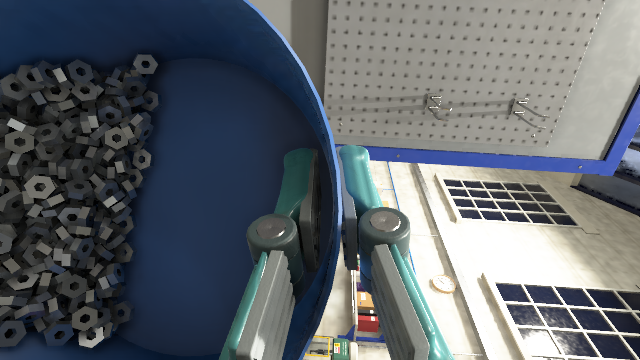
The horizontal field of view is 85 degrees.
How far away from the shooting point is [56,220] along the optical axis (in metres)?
0.165

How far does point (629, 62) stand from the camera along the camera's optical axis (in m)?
0.704

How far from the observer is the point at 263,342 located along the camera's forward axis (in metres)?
0.078

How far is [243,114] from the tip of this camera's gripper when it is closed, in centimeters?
7.3

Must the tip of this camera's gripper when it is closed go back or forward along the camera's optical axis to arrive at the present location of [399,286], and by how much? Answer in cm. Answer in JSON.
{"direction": "back", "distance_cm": 5.3}

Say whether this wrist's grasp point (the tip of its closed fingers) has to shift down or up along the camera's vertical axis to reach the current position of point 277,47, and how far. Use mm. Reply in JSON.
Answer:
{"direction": "up", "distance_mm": 48}

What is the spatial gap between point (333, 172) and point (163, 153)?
0.399ft

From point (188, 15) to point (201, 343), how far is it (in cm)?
15.4

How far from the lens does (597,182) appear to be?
266.69 inches

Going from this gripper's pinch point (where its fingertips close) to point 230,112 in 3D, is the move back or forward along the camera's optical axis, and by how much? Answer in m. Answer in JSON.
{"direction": "forward", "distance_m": 0.046}

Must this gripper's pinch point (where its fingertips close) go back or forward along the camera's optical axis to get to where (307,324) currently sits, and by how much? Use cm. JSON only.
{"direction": "back", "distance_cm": 2.6}

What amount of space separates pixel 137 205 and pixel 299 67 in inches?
5.16

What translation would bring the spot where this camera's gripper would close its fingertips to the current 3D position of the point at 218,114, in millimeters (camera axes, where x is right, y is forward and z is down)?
(-56, 47, -39)

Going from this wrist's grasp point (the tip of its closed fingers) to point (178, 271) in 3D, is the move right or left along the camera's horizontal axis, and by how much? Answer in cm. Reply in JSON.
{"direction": "left", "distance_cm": 7.6}

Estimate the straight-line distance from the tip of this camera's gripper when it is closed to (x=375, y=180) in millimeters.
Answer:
6938

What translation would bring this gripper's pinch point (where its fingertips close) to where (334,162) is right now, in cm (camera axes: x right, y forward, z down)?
(0.1, -3.6, -1.0)

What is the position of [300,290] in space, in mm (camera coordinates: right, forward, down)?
(-6, 112, 35)

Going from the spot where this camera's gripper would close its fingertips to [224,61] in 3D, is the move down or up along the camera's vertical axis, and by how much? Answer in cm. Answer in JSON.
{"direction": "up", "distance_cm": 6.6}

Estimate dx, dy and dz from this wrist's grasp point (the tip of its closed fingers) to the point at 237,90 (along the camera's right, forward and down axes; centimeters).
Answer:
(-4.6, 4.6, -5.1)

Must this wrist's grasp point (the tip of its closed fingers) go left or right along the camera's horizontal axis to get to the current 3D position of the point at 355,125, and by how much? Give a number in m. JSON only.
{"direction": "right", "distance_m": 0.075}
